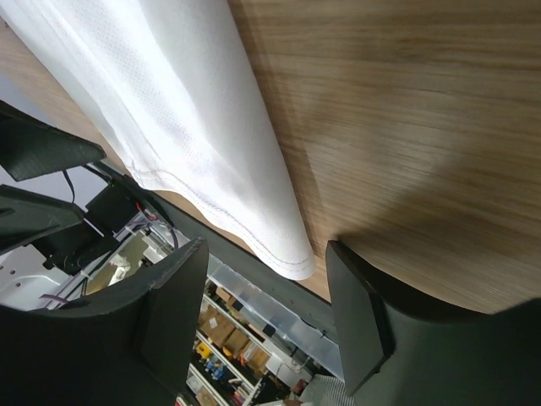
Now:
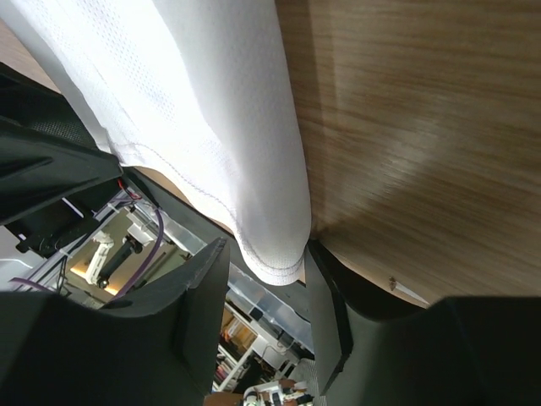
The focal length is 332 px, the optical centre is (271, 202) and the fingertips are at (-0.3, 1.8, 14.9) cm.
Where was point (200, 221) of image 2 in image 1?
[217, 240]
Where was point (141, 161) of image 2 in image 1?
[161, 185]
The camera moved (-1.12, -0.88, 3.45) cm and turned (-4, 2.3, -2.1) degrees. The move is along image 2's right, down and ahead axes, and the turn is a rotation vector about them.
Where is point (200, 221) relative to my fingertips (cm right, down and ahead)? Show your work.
Same point in image 1: (217, 240)
Lens distortion: too large to triangulate
Depth by eye ≈ 33.2 cm
Right of the camera = (x - centre x) × depth / focal length = (200 - 271) × 33.2 / 332 = -7.1 cm
Down from the camera = (y - centre y) × depth / focal length = (221 - 202) × 33.2 / 332 = 1.9 cm
From the fingertips = (right, down, depth) - fingertips = (-7.1, 1.9, 33.2) - (-0.3, 1.8, 14.9) = (-6.8, 0.1, 18.3) cm
Between the fingers? no
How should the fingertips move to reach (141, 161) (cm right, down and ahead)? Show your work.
Same point in image 1: (161, 185)
Lens distortion: small
Without the rotation = (161, 185) rotated by (4, -2.3, 2.1) degrees = (146, 157)
Parallax in x = 146 - 141 = 5 px, too small to triangulate
Depth by eye ≈ 19.6 cm
Right of the camera = (x - centre x) × depth / focal length = (141 - 271) × 19.6 / 332 = -7.7 cm
Down from the camera = (y - centre y) × depth / focal length = (161 - 202) × 19.6 / 332 = -2.4 cm
From the fingertips = (right, down, depth) - fingertips = (-7.7, -2.4, 19.6) - (-0.3, 1.8, 14.9) = (-7.4, -4.2, 4.7) cm
Between the fingers? no
